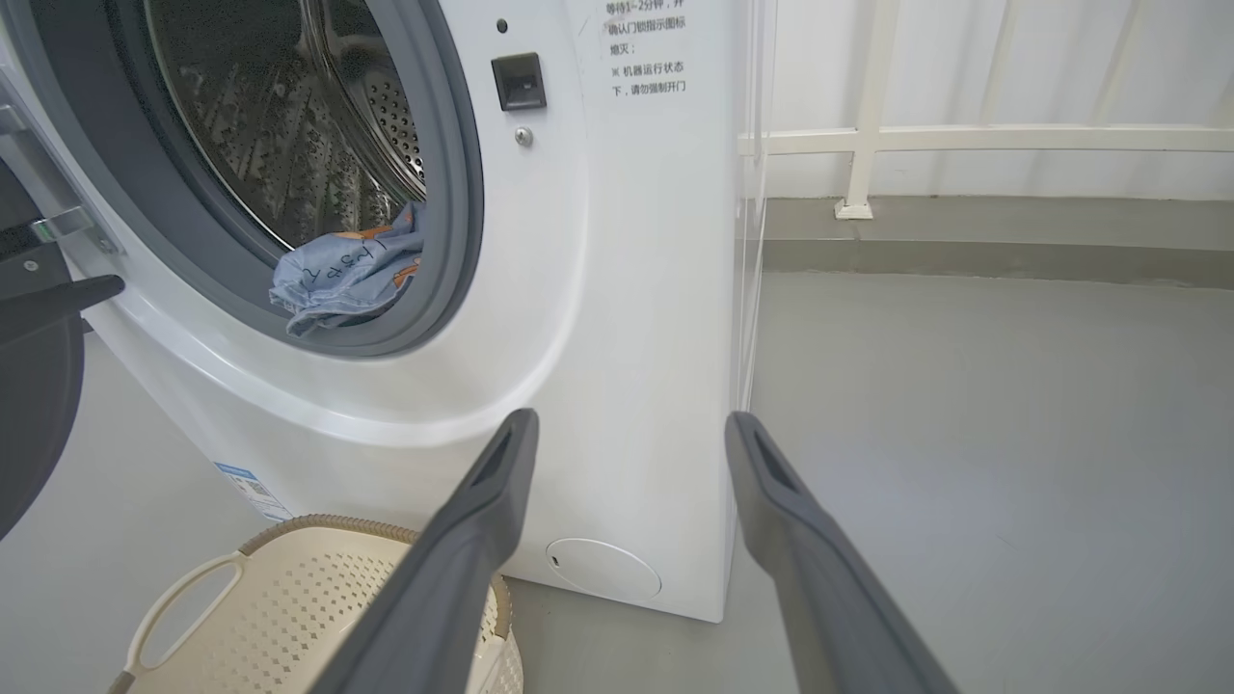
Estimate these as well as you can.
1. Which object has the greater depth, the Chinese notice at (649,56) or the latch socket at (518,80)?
It would be the latch socket.
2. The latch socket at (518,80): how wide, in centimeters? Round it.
2 centimeters
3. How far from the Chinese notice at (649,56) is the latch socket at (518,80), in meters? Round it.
Looks like 0.07 meters.
